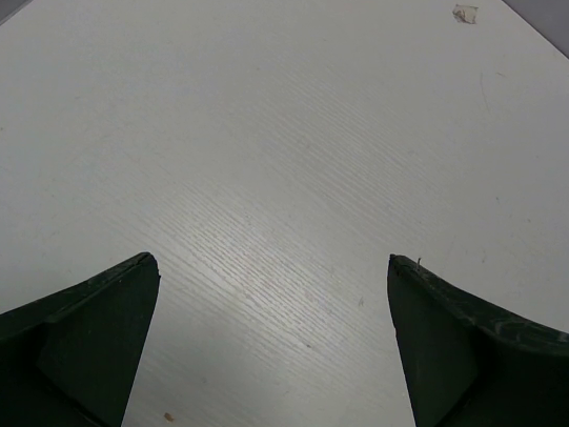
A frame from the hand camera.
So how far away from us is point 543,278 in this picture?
14.1 inches
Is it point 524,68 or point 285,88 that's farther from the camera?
point 524,68
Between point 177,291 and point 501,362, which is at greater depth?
point 177,291
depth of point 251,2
13.5 inches
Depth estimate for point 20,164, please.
10.5 inches
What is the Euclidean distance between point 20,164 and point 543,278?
16.5 inches
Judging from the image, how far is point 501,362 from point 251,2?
13.5 inches
